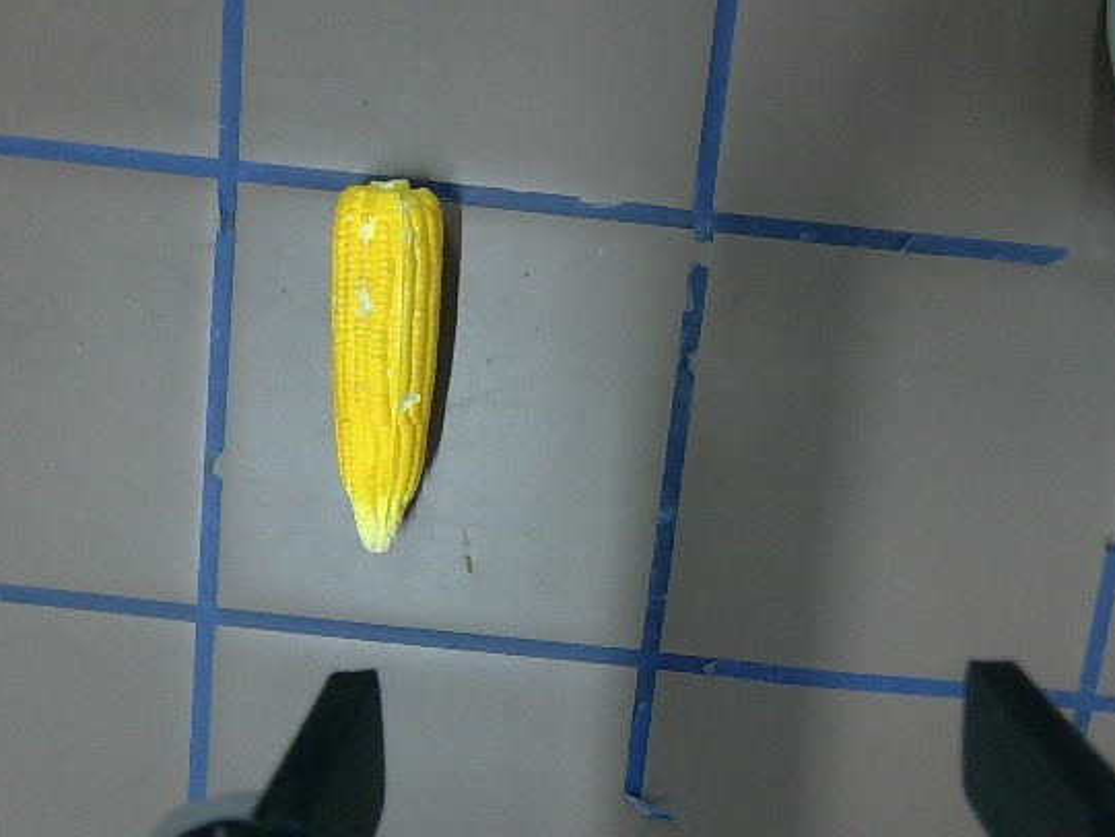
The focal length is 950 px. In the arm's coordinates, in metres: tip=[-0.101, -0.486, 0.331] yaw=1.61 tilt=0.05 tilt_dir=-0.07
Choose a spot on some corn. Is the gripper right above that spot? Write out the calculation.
Corn: pixel (386, 223)
Where the gripper would land: (618, 355)
Gap right in the image ≈ -0.108 m
Gap up in the image ≈ 0.069 m
Image right, in the arm's axes = (cos(yaw), sin(yaw)) = (cos(1.61), sin(1.61)) = (-0.039, 0.999)
Image up, in the arm's axes = (-sin(yaw), cos(yaw)) = (-0.999, -0.039)
Move = gap right × image right + gap up × image up = -0.108 × (-0.039, 0.999) + 0.069 × (-0.999, -0.039) = (-0.065, -0.111) m
Target = tip + move = (-0.101, -0.486) + (-0.065, -0.111) = (-0.166, -0.597) m
Length of the move = √((-0.065)² + (-0.111)²) = 0.129 m
Lined up (within 0.02 m)? 0.129 ≥ 0.02, so no
